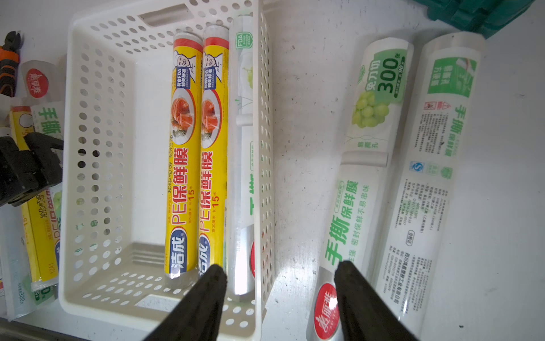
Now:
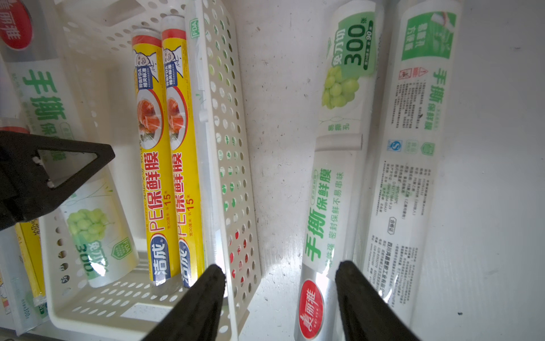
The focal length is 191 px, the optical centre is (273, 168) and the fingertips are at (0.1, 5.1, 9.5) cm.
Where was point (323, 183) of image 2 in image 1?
[349, 193]
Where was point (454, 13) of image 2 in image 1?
[475, 61]
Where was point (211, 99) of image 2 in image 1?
[257, 106]
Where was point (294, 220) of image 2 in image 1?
[311, 227]
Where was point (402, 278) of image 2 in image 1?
[416, 287]
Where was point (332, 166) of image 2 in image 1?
[359, 179]
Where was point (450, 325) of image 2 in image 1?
[451, 336]
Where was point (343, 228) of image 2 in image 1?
[364, 236]
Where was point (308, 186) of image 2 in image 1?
[328, 195]
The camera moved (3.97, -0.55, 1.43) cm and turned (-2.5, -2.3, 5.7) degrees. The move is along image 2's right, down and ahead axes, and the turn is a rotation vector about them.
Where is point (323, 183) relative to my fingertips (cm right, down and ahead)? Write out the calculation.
Same point in image 1: (349, 193)
Lens distortion: small
Without the rotation = (349, 193) rotated by (2.5, 2.3, -5.7) degrees = (359, 177)
Disparity in x = 359 - 323 = 36 px
Pixels from centre = 359 - 273 = 86 px
Depth = (focal length · move right - pixels from centre · move ahead) / disparity = (191 · 3.97 - 86 · 1.43) / 36 = (758.27 - 122.98) / 36 = 635.29 / 36 = 17.6 cm
Right of the camera = (x - centre x) · depth / focal length = (323 - 273) · 17.6 / 191 = 4.6 cm
Down from the camera = (y - centre y) · depth / focal length = (183 - 168) · 17.6 / 191 = 1.4 cm
From the fingertips = (right, down, depth) - fingertips = (4.6, 1.4, 17.6) - (0.1, 5.1, 9.5) = (4.5, -3.7, 8.1) cm
Is that point where the fingertips would close? no
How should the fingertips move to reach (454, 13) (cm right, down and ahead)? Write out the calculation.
Same point in image 1: (475, 61)
Lens distortion: small
Without the rotation = (475, 61) rotated by (2.5, 2.3, -5.7) degrees = (485, 23)
Disparity in x = 485 - 454 = 31 px
Pixels from centre = 485 - 273 = 212 px
Depth = (focal length · move right - pixels from centre · move ahead) / disparity = (191 · 3.97 - 212 · 1.43) / 31 = (758.27 - 303.16) / 31 = 455.11 / 31 = 14.7 cm
Right of the camera ≈ 14.0 cm
Down from the camera ≈ -11.2 cm
From the fingertips = (right, down, depth) - fingertips = (14.0, -11.2, 14.7) - (0.1, 5.1, 9.5) = (13.9, -16.3, 5.2) cm
Is that point where the fingertips would close? no
